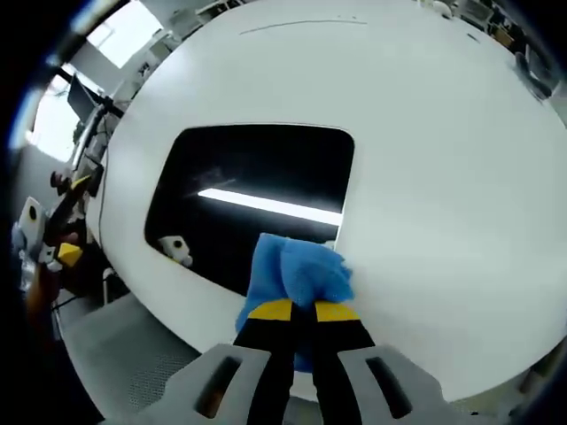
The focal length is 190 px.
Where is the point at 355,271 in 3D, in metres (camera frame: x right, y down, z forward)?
(0.045, 0.041, 0.130)

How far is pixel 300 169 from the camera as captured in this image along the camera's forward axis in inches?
5.95

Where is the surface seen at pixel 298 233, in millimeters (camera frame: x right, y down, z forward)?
(2, 13, 141)

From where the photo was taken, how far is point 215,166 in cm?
17.4

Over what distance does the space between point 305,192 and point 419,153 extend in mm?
111

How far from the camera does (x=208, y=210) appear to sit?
16.5 centimetres

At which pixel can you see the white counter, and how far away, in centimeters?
(443,177), 12.5 centimeters

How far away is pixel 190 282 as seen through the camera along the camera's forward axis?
6.29 inches

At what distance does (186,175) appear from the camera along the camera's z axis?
183 mm

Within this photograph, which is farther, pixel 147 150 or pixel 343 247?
pixel 147 150

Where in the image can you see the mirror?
[257,168]

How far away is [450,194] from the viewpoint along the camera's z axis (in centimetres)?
12.1

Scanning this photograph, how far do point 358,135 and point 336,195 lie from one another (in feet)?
0.207

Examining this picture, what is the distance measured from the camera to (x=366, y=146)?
0.147 m

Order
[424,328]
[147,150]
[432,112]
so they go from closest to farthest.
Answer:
[424,328] < [432,112] < [147,150]

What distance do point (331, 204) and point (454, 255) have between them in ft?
0.381

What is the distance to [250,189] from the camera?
0.158 metres

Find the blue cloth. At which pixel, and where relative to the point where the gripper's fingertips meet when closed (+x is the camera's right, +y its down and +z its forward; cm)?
[297, 270], offset (-1.0, -2.5, -2.6)

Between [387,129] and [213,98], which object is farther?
[213,98]

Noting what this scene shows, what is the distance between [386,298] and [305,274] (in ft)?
0.239
